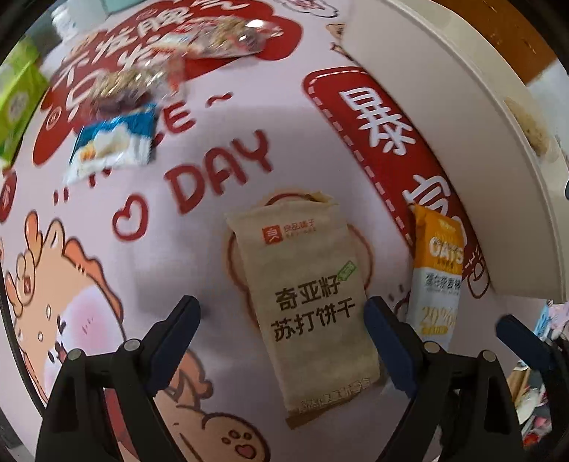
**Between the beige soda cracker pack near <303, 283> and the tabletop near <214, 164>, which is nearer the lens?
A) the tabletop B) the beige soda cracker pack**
B)

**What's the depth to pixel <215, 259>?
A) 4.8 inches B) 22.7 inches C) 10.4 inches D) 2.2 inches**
A)

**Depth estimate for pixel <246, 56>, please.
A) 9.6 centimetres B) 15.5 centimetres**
B)

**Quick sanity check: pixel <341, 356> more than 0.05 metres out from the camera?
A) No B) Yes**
B)

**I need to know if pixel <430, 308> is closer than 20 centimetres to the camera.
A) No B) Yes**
B)

